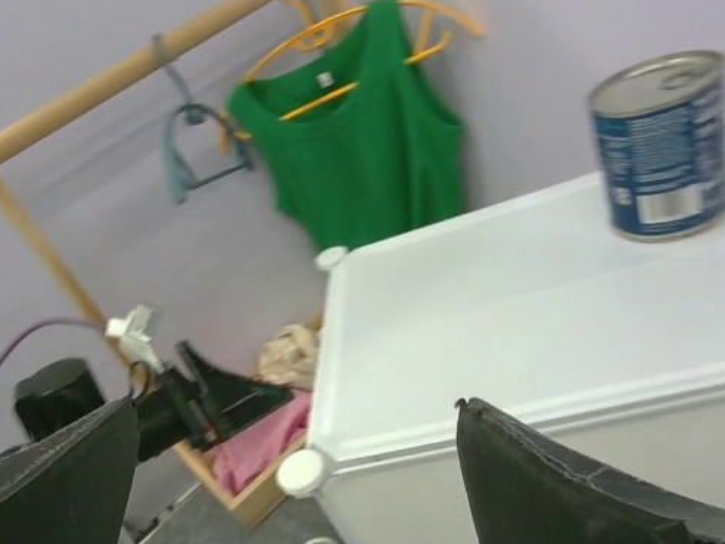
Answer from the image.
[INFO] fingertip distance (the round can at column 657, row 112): 0.379 m
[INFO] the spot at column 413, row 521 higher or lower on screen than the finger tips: lower
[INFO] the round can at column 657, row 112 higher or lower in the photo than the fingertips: higher
